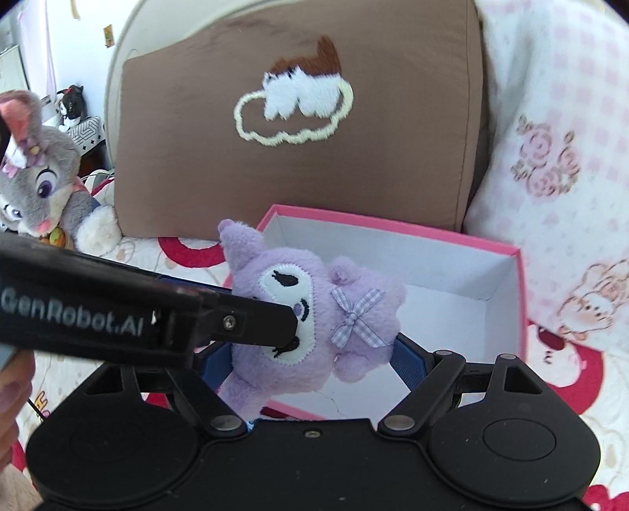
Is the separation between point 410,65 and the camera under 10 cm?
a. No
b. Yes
a
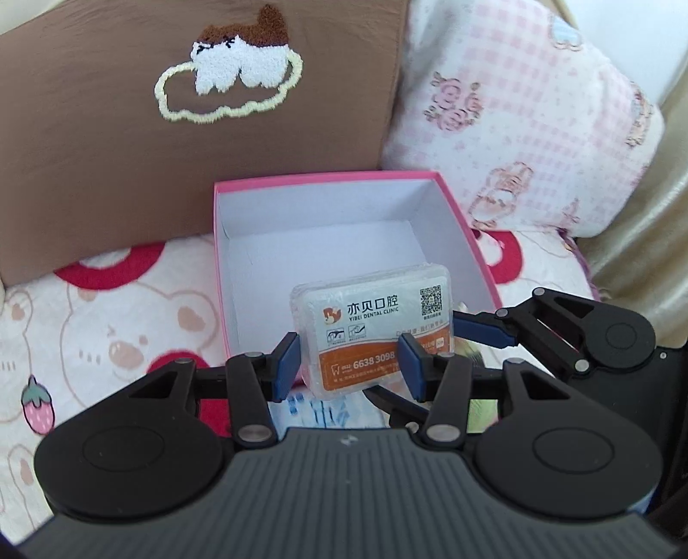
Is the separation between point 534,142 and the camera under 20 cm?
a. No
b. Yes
a
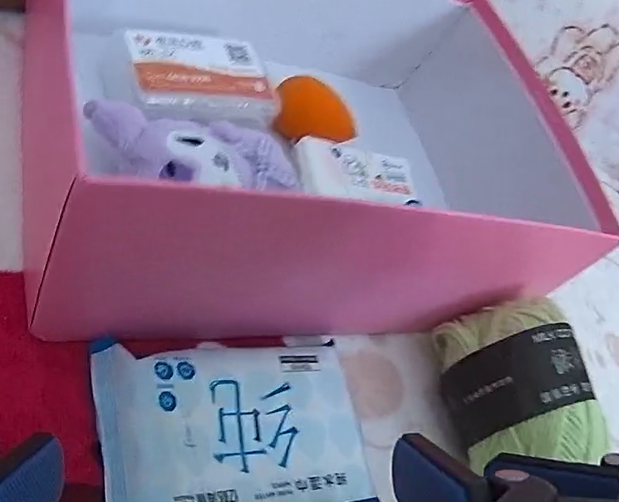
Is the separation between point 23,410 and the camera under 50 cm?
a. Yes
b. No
a
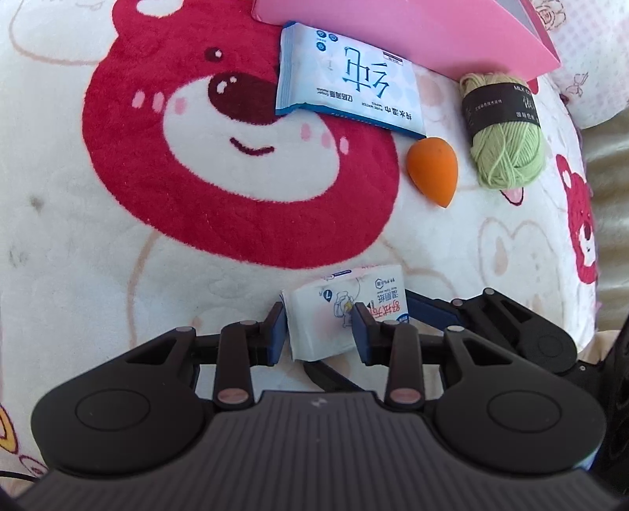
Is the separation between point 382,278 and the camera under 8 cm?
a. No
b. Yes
a
